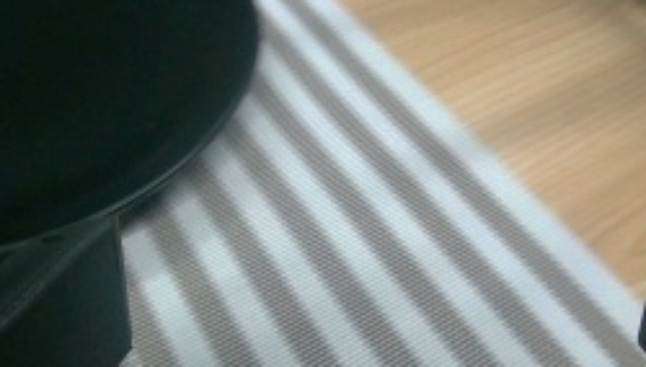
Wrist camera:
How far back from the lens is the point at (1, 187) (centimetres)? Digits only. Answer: 21.5
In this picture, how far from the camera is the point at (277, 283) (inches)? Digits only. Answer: 7.9
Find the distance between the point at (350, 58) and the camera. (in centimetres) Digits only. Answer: 27.5
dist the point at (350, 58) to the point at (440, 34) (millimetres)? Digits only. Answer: 50
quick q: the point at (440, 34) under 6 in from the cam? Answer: No.
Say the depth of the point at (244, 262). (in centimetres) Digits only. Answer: 20.6
